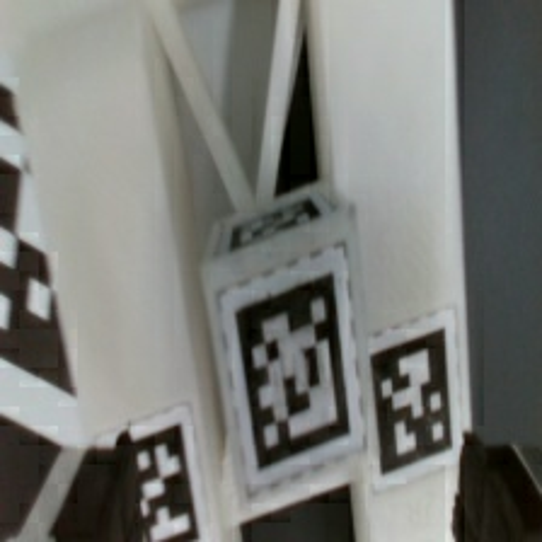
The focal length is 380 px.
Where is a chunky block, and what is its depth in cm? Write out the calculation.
Position in the image: (281, 281)
Opposite edges: (217, 351), (360, 329)
Apparent size = √((360 - 217)² + (351 - 329)²) = 145 px
Real size ≈ 2.9 cm
Distance from the camera = focal length × real size / apparent size = 380 × 2.9 / 145 = 7.6 cm
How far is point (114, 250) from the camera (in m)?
0.095
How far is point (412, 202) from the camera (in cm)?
9.8
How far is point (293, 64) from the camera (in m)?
0.109
